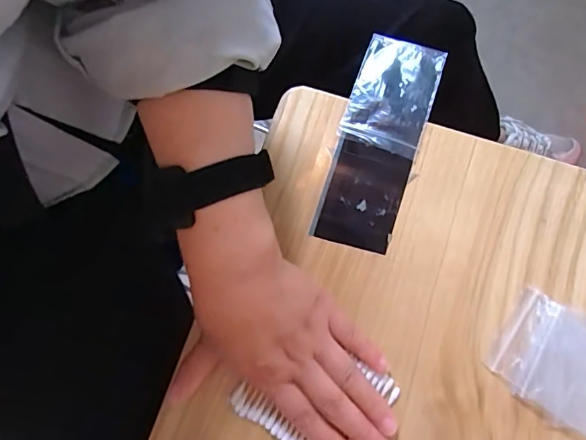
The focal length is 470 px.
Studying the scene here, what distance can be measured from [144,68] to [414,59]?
0.23m

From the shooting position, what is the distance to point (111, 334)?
41.3 centimetres

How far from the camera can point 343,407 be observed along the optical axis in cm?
33.2

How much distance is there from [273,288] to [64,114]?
175mm

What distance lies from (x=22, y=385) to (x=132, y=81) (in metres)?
0.26

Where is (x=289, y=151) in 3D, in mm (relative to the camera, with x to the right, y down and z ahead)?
(-1, -57, 376)

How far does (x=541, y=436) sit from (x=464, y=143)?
21.4 cm

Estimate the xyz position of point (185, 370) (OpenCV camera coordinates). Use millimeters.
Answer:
(-66, 95, 351)

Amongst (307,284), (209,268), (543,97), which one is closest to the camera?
(209,268)

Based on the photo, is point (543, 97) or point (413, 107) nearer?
point (413, 107)

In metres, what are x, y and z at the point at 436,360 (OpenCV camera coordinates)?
(0.104, 0.097, 0.340)

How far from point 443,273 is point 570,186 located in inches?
4.87

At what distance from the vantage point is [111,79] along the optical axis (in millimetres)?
261

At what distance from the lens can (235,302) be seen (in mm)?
301

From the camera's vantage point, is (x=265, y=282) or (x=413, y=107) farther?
(x=413, y=107)

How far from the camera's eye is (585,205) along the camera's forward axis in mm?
337

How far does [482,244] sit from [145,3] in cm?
27.2

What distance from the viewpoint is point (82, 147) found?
13.99 inches

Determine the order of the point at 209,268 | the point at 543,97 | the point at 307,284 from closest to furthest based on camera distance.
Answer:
the point at 209,268 → the point at 307,284 → the point at 543,97

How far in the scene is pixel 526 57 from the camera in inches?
31.66

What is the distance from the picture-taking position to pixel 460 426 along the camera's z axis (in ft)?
1.10

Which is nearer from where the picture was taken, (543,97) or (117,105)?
(117,105)

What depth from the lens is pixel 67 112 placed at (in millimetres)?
327
